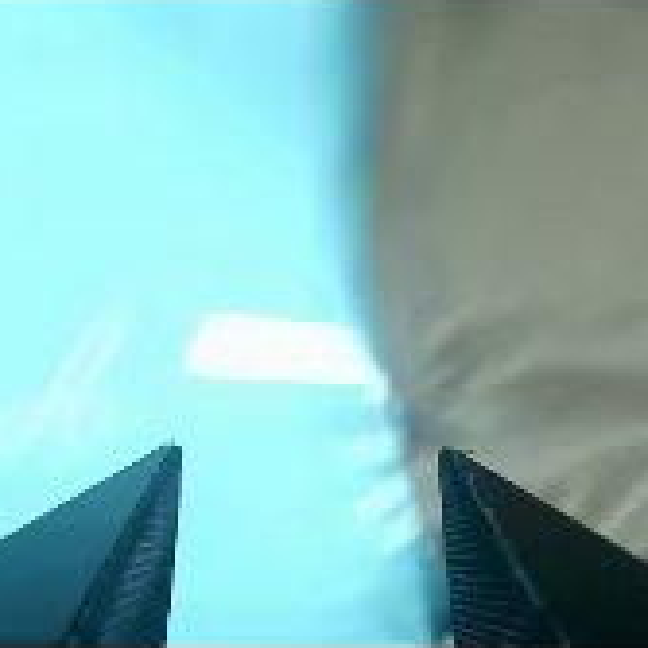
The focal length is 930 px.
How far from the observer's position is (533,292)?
0.264m

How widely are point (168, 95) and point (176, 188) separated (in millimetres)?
21

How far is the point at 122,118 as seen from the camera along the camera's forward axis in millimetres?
186

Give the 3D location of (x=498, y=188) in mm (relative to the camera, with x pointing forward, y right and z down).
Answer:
(236, 44, -34)

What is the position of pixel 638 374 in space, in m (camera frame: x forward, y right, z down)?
(0.306, 0.103, 0.017)

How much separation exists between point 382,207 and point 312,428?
0.068m

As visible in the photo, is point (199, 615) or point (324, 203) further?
point (199, 615)

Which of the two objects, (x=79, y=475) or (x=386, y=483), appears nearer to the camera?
(x=79, y=475)

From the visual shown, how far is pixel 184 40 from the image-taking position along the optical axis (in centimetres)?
18.2

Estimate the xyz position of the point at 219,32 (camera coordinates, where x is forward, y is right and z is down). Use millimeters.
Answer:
(184, -21, -57)

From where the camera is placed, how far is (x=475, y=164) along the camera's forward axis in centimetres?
22.9

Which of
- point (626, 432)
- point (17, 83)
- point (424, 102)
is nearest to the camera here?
point (17, 83)

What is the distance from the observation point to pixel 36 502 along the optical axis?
0.768 feet

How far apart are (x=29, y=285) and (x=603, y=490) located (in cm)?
22.7

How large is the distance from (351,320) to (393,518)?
0.086m

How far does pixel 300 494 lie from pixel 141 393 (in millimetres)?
67

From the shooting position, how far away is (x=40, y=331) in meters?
0.206

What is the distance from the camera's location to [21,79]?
0.174m

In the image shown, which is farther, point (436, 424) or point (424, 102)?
point (436, 424)

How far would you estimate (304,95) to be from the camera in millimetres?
199

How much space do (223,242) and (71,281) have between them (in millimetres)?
34

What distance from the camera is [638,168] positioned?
0.828ft

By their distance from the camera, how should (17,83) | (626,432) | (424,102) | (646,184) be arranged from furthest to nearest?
(626,432), (646,184), (424,102), (17,83)
